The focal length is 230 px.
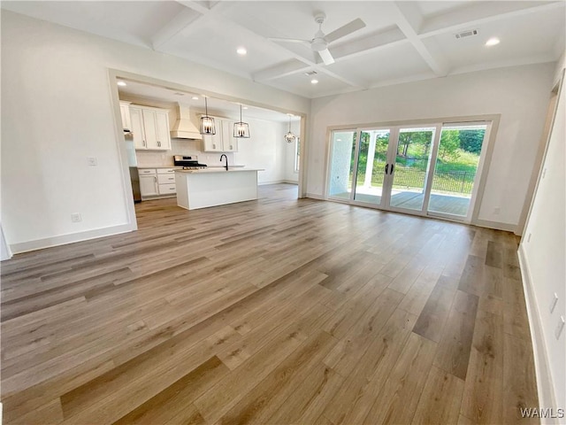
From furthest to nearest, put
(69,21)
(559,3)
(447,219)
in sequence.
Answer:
(447,219) → (69,21) → (559,3)

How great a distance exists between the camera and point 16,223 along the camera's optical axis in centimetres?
291

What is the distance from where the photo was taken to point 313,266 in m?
2.70

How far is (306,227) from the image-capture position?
4156mm

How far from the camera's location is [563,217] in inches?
67.5

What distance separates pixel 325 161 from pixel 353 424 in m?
6.10

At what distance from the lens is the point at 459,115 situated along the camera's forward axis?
449 cm

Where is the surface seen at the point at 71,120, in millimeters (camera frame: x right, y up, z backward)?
(-2888, 1248, -3102)

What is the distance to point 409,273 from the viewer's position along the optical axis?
2.58 m

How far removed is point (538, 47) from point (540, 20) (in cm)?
94

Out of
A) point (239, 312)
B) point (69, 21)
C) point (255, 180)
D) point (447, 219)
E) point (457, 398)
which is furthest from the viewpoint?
point (255, 180)

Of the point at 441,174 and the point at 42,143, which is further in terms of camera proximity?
the point at 441,174

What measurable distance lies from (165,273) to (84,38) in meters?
3.35

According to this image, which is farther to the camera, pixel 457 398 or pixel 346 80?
pixel 346 80

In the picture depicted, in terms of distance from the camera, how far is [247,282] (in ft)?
7.70

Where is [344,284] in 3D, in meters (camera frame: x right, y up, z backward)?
(0.63, -0.74, -2.33)

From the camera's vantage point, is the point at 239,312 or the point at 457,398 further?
the point at 239,312

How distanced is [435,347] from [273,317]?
1172 millimetres

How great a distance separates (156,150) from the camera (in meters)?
7.08

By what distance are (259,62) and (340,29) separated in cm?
170

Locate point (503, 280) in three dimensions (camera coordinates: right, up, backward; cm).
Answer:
(241, -74, -248)

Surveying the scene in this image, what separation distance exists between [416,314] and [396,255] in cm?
122

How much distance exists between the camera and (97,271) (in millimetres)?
2512
